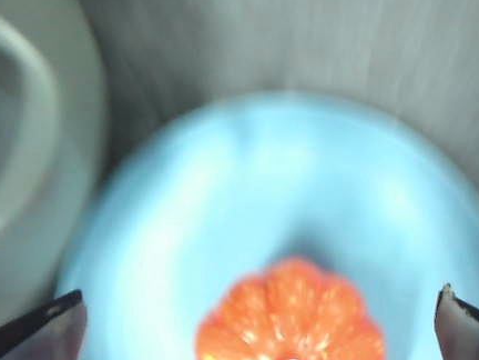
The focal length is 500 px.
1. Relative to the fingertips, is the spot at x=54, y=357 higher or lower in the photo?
Lower
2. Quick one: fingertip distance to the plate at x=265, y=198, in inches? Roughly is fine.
5 inches
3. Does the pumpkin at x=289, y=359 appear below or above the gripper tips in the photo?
Below
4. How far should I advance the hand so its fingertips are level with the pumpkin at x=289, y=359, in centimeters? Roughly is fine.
4 centimeters
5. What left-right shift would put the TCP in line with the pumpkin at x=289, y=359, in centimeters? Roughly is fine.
Right 1 centimeter
